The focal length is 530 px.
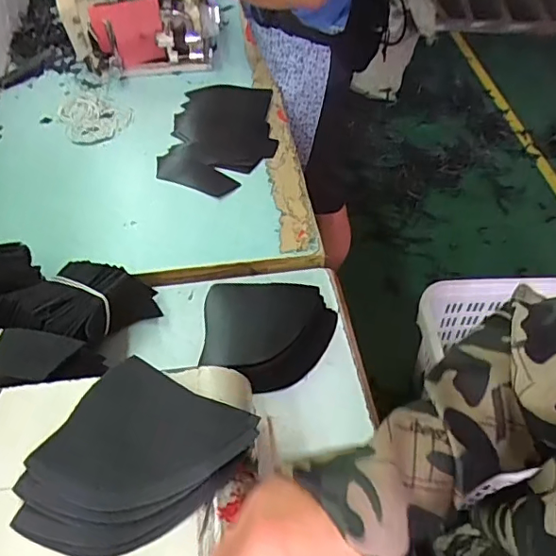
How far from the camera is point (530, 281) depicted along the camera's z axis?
127.9 centimetres

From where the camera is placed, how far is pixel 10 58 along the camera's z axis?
104.0 cm

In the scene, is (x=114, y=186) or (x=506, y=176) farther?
(x=506, y=176)

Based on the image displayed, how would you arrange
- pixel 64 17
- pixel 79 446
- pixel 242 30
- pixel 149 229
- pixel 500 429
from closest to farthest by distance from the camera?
pixel 500 429 < pixel 79 446 < pixel 149 229 < pixel 64 17 < pixel 242 30

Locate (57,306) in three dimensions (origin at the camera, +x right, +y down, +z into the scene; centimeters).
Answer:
(-24.0, 3.1, 57.7)

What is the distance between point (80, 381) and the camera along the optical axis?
1.486 ft

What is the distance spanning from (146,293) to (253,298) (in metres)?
0.132

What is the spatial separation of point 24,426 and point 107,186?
1.560ft

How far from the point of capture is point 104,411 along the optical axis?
42.8 cm

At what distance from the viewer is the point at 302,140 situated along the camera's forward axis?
1095 millimetres

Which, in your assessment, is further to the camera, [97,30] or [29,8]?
[29,8]

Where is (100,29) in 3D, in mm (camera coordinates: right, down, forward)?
(-318, -445, 943)

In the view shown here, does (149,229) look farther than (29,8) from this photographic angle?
No

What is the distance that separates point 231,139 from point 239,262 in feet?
0.845

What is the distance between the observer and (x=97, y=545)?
37.1 cm

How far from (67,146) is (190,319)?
1.383 ft

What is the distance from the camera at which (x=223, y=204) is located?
30.85 inches

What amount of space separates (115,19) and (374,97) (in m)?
1.615

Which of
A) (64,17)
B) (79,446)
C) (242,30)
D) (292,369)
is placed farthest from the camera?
(242,30)

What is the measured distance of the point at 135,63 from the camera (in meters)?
1.015

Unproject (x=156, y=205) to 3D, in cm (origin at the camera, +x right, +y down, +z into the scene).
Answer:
(-18.0, -10.8, 78.3)

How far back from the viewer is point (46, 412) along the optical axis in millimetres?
427

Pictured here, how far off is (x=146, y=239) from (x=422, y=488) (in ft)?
1.792
